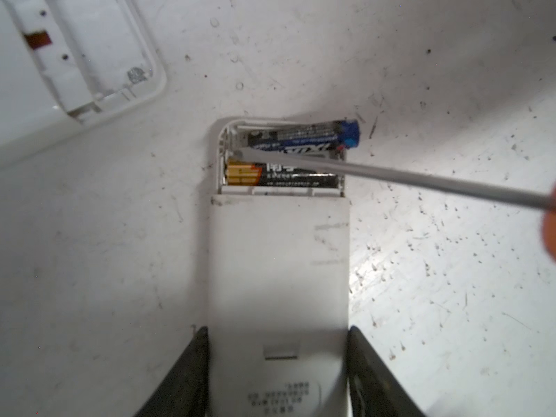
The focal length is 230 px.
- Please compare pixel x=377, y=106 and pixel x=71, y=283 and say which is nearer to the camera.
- pixel x=71, y=283
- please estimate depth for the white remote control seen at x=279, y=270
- roughly 8.7 centimeters
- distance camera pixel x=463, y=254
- roughly 12.1 centimeters
